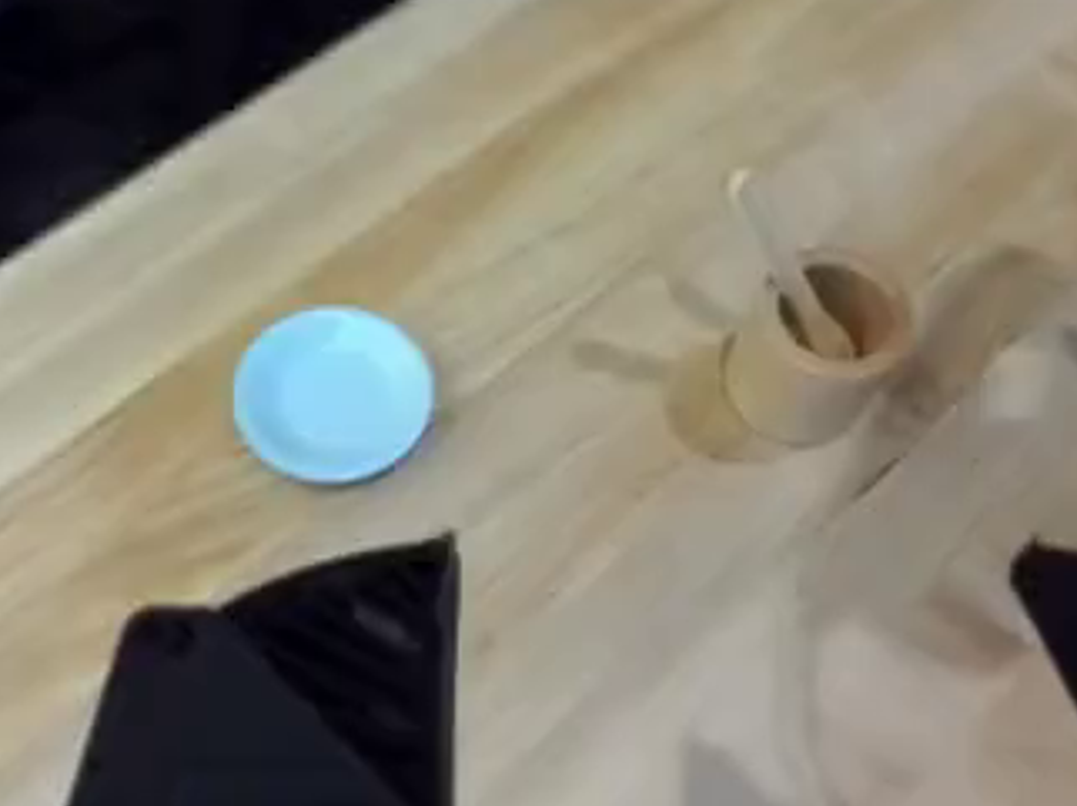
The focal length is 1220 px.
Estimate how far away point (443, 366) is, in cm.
51.1
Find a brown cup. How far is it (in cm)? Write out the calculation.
Position in the image: (797, 389)
Endpoints: (759, 302), (870, 395)
Span in pixels = √((870 - 759)² + (395 - 302)²) = 145 px
Real span ≈ 5.4 cm
Depth = focal length × real span / span in pixels = 1220 × 5.4 / 145 = 45.4 cm
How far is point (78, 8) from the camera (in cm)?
169.8
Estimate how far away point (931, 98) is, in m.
0.580
